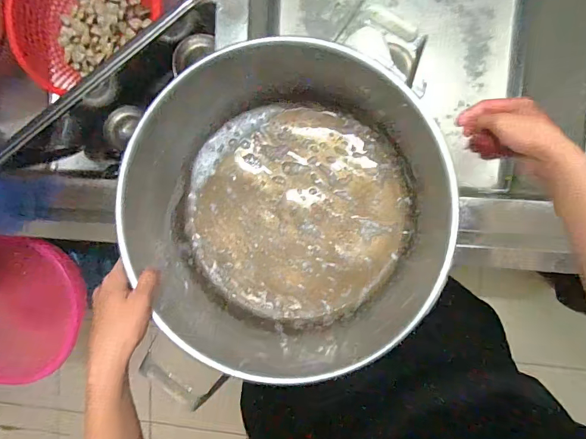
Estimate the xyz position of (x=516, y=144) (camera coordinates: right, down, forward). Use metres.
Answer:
(0.255, -0.087, 0.455)

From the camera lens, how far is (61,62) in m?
0.891

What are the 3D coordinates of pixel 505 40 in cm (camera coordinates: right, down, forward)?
(42.2, -35.8, 78.4)

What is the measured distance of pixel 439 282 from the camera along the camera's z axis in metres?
0.412

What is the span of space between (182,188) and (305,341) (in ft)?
0.960

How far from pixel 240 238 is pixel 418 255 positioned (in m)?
0.267

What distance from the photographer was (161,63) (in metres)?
0.768

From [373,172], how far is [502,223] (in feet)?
0.713

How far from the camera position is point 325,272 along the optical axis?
1.996 feet

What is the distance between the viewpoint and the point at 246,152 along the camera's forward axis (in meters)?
0.615

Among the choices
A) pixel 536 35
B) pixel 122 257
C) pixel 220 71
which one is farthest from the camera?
pixel 536 35

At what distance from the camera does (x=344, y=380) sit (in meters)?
0.405

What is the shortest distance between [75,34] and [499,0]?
91.9 cm

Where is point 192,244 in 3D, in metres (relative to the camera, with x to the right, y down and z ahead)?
(-0.163, 0.040, 0.619)

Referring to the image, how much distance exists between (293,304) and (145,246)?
246mm

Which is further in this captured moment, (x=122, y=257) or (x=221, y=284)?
(x=221, y=284)

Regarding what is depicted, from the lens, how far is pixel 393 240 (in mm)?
591

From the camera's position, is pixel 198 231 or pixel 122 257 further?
pixel 198 231

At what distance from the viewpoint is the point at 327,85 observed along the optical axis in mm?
590

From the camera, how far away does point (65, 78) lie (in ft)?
2.887

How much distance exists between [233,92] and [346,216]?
259 mm

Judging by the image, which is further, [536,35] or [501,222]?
[536,35]

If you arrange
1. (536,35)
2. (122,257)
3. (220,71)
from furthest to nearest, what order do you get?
1. (536,35)
2. (220,71)
3. (122,257)
